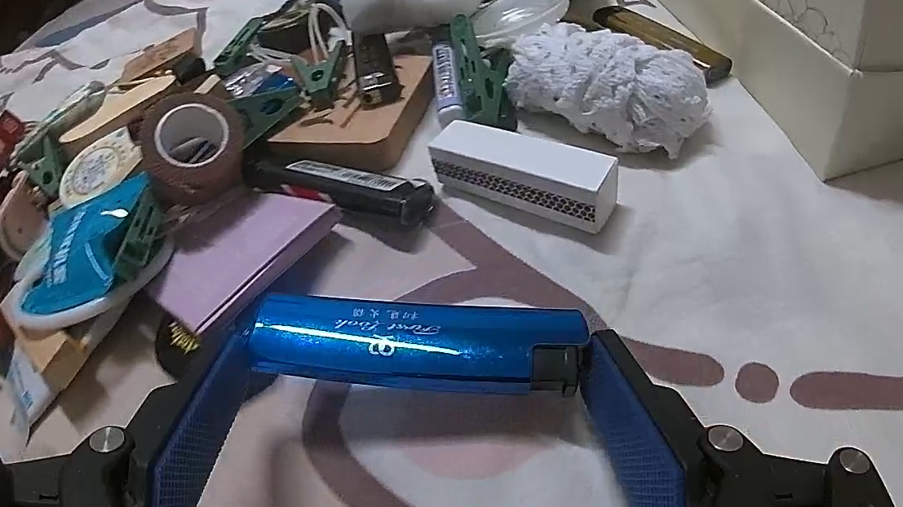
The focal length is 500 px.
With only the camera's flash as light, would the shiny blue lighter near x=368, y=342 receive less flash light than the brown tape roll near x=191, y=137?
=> No.
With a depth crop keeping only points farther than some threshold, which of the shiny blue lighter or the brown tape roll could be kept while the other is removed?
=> The brown tape roll.
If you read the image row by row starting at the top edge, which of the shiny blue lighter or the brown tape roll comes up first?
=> The brown tape roll.
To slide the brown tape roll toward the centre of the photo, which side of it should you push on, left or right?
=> Left.
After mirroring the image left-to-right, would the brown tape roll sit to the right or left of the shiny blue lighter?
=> Right.
